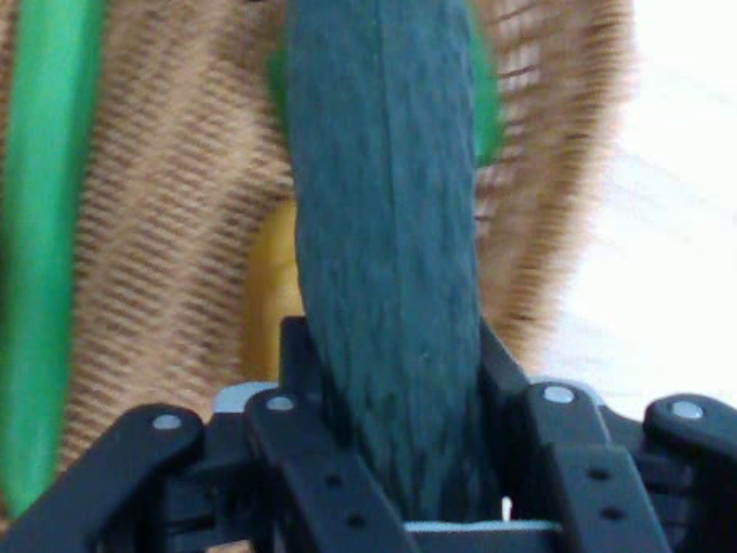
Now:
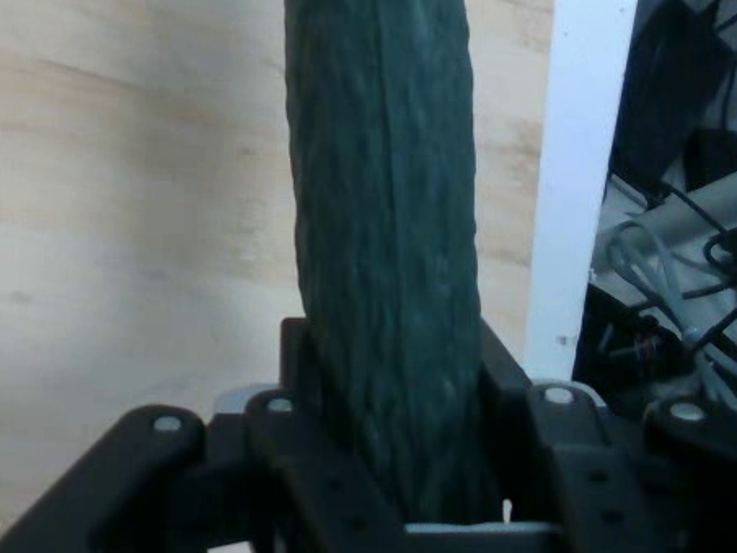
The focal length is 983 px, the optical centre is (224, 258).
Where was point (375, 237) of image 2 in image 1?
moved
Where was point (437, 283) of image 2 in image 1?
moved
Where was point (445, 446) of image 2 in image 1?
moved
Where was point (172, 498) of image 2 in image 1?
moved
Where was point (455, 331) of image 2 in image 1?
moved
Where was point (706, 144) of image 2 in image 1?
out of view
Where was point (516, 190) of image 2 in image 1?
out of view
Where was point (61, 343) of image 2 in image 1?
out of view
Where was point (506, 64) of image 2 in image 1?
out of view
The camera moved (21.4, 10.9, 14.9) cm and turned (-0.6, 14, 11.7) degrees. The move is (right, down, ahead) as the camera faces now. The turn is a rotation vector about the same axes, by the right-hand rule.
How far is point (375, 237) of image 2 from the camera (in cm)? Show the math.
Same point in image 1: it moved, so can't triangulate
Depth by eye ~ 16.1 cm
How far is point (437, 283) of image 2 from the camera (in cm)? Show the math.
Same point in image 1: it moved, so can't triangulate
Depth by eye ~ 16.1 cm
